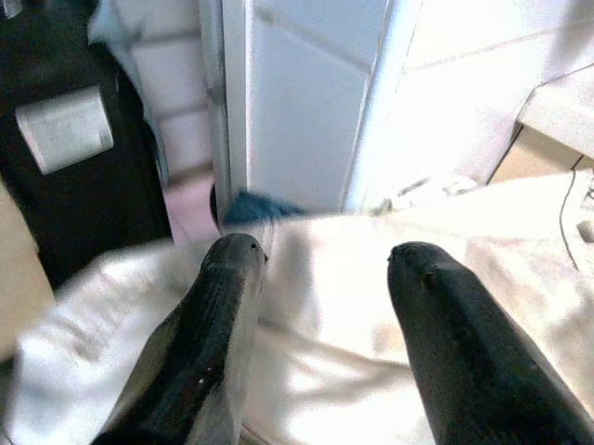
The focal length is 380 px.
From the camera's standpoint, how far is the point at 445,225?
261 mm

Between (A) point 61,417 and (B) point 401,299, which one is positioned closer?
(B) point 401,299

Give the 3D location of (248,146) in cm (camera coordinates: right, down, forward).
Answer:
(-4.0, -5.8, 30.9)

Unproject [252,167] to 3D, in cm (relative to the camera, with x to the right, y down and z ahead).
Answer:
(-3.8, -4.2, 31.9)

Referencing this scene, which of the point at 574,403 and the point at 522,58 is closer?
the point at 574,403

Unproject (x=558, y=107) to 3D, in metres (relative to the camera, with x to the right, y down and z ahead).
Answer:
(0.223, -0.094, 0.320)

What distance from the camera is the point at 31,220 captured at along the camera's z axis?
1.044 ft

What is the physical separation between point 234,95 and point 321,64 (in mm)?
101

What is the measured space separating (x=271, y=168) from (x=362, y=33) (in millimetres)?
137

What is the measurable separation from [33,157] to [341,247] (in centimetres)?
25.4

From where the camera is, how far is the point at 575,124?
31.1 centimetres

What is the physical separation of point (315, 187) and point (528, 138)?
224mm

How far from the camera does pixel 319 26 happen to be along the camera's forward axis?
0.198 m

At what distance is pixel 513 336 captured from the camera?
62 millimetres

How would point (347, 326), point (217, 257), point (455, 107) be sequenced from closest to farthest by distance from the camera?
point (217, 257), point (347, 326), point (455, 107)

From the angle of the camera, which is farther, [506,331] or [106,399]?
[106,399]

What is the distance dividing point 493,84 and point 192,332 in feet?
0.939

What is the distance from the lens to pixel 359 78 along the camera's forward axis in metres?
0.194

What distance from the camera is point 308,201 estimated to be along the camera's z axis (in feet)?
0.902

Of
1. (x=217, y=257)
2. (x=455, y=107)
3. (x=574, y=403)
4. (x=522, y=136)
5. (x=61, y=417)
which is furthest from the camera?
(x=522, y=136)

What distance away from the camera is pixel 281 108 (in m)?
0.255

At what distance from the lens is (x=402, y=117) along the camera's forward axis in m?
0.222

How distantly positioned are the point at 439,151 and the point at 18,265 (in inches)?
14.41
